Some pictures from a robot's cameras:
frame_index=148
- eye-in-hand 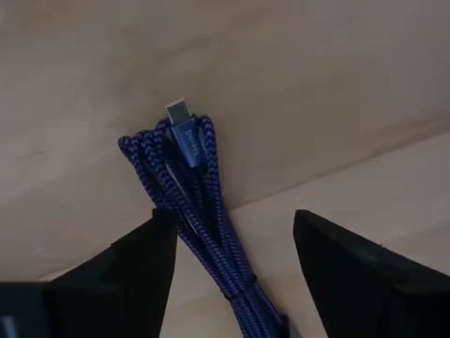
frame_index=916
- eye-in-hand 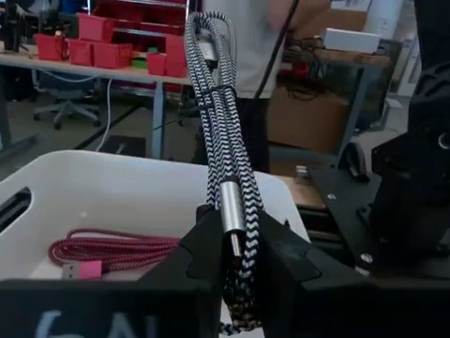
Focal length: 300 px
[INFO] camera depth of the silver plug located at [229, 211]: 0.09 m.
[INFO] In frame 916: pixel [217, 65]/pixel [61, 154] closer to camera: Pixel [217, 65].
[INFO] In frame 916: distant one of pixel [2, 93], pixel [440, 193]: Pixel [2, 93].
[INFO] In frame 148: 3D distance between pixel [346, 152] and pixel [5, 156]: 0.14 m.
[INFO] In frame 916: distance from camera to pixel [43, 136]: 2.60 m.
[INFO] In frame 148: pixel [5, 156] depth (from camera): 0.12 m.
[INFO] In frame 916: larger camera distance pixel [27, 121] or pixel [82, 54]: Pixel [27, 121].
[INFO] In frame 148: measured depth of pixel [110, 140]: 0.12 m.
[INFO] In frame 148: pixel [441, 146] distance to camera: 0.13 m.
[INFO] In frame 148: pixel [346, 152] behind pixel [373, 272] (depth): 0.06 m.
